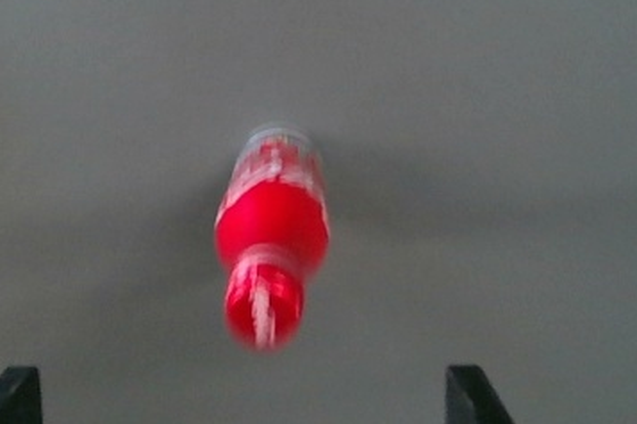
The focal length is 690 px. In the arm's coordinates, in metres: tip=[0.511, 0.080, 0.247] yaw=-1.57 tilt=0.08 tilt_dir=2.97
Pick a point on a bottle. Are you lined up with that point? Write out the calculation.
Bottle: pixel (273, 232)
Where the gripper would land: (262, 198)
Error right in the image ≈ 0.006 m
Error up in the image ≈ -0.008 m
Image right, in the arm's axes = (cos(yaw), sin(yaw)) = (cos(-1.57), sin(-1.57)) = (0.001, -1.000)
Image up, in the arm's axes = (-sin(yaw), cos(yaw)) = (1.000, 0.001)
Move = error right × image right + error up × image up = 0.006 × (0.001, -1.000) + (-0.008) × (1.000, 0.001) = (-0.008, -0.006) m
Target = tip + move = (0.511, 0.080) + (-0.008, -0.006) = (0.503, 0.074) m
Distance to move = √((-0.008)² + (-0.006)²) = 0.010 m
Lined up (within 0.02 m)? 0.010 < 0.02, so yes
